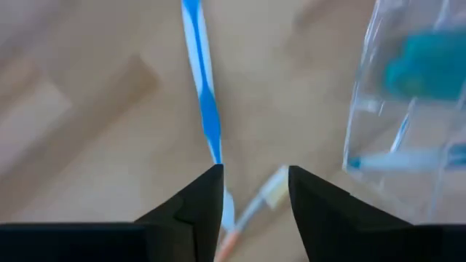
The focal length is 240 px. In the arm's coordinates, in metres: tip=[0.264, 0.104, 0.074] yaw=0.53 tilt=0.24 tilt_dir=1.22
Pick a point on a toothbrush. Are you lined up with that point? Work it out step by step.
Toothbrush: pixel (209, 106)
Going straight down, the gripper lands at: (231, 140)
Error right in the image ≈ -0.016 m
Error up in the image ≈ 0.027 m
Image right, in the arm's axes = (cos(yaw), sin(yaw)) = (cos(0.53), sin(0.53)) = (0.863, 0.506)
Image up, in the arm's axes = (-sin(yaw), cos(yaw)) = (-0.506, 0.863)
Move = error right × image right + error up × image up = -0.016 × (0.863, 0.506) + 0.027 × (-0.506, 0.863) = (-0.027, 0.015) m
New position = tip + move = (0.264, 0.104) + (-0.027, 0.015) = (0.237, 0.119) m
Distance to move = √((-0.027)² + 0.015²) = 0.031 m
Lined up (within 0.02 m)? 0.031 ≥ 0.02, so no
